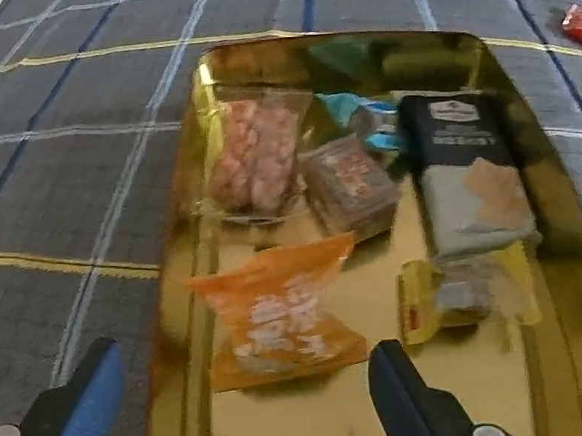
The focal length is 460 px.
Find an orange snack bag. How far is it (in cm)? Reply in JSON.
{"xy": [268, 300], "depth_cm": 17.1}
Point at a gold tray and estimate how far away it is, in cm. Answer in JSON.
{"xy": [554, 381], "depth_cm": 16.7}
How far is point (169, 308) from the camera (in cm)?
17.7
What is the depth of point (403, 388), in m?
0.090
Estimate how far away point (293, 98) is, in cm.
27.8
